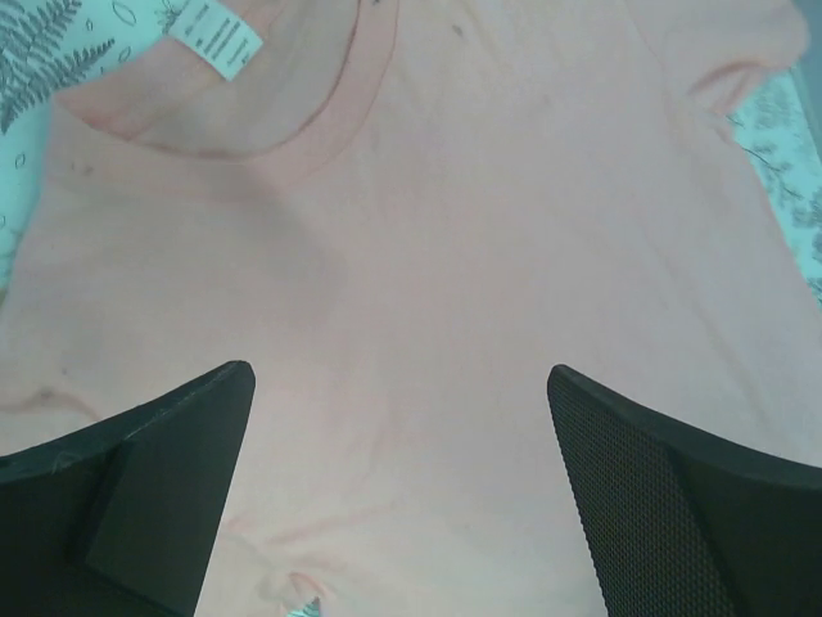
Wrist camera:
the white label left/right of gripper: Left
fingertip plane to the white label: 16.5 cm
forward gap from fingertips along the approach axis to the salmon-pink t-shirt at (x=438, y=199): 15.5 cm
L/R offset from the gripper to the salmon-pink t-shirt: Right 2.2 cm
